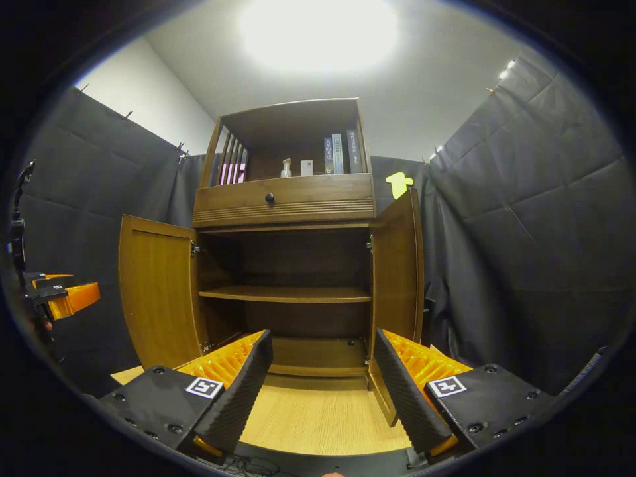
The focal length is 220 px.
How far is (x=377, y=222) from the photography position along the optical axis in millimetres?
498

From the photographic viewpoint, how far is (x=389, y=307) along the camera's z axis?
40.3 cm

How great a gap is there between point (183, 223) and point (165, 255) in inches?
40.58

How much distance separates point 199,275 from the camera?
614mm

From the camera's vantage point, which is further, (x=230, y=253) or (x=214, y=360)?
(x=230, y=253)

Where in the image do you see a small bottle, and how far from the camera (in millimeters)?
[286,167], 869 millimeters

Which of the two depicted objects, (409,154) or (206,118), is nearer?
(409,154)

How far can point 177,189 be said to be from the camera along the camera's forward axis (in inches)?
54.02

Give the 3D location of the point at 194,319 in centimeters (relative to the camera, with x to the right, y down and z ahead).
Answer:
(-39.8, 29.1, 55.5)

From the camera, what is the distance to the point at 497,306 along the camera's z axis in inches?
26.06

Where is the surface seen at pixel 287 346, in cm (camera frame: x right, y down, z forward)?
(-13.6, 52.6, 80.7)

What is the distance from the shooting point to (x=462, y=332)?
0.869 m

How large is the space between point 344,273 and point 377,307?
430 millimetres

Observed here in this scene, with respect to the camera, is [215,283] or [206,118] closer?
[215,283]

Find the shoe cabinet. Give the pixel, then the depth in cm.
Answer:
[285, 265], 95.9 cm

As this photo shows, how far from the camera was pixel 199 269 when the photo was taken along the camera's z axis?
0.623 metres

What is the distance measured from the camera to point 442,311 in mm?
1124

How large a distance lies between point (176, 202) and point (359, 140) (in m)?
1.390

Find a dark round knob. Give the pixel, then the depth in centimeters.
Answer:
(269,198), 58.0 centimeters

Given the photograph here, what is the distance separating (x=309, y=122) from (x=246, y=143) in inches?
14.39
